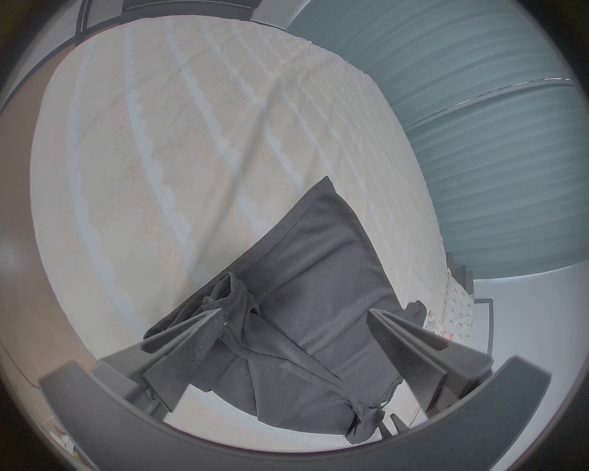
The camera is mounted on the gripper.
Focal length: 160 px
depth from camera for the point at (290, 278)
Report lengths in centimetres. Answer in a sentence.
The z-distance from the camera to the point at (290, 278) is 17 cm.
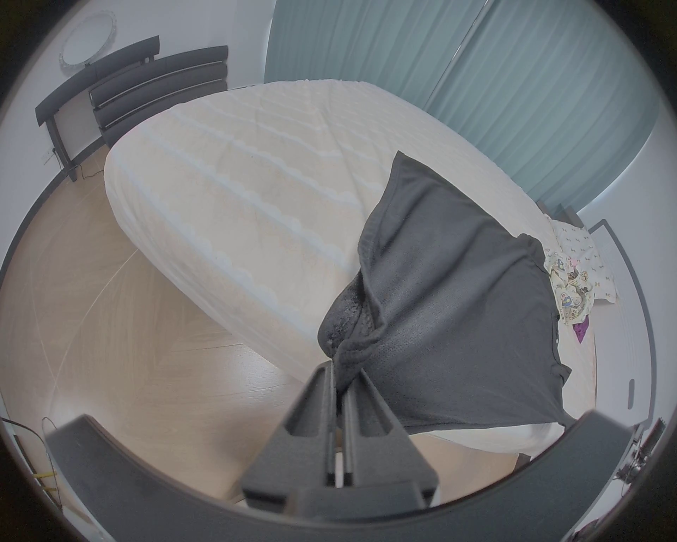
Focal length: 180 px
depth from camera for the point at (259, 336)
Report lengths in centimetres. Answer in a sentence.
The z-distance from the camera to the point at (259, 336) is 18 cm.
